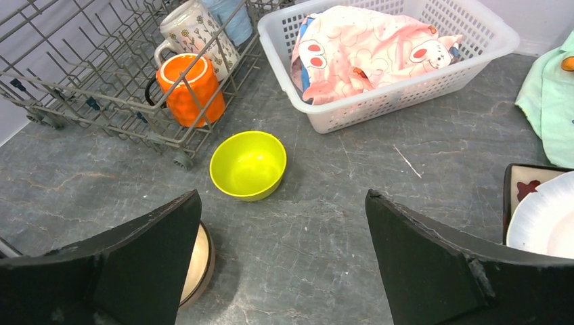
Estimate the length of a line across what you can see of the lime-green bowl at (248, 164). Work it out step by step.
True span ~ 10.9 cm
Edges: (213, 153), (282, 175)
Span in the image = sqrt((282 - 213)**2 + (175 - 153)**2) = 72 px
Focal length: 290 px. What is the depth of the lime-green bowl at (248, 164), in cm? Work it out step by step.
Depth = focal length * true span / span in the image = 290 * 10.9 / 72 = 43.9 cm
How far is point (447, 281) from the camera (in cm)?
7.5
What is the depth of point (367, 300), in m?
0.354
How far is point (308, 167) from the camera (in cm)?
46.7
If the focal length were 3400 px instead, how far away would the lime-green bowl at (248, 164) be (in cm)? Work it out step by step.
Depth = focal length * true span / span in the image = 3400 * 10.9 / 72 = 514.7 cm
